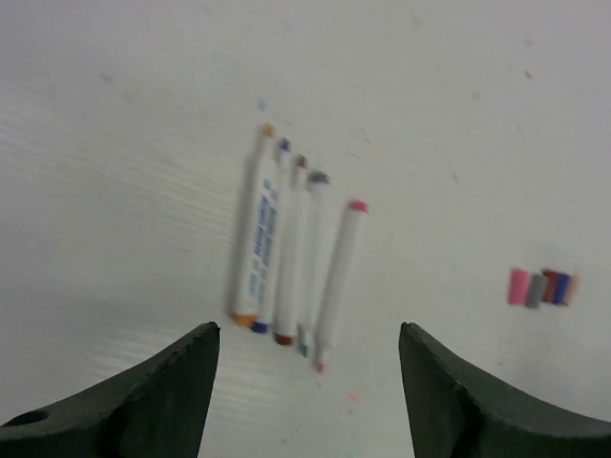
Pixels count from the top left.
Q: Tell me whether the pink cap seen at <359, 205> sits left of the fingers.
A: no
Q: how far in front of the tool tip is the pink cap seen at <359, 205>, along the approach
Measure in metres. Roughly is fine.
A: 0.13 metres
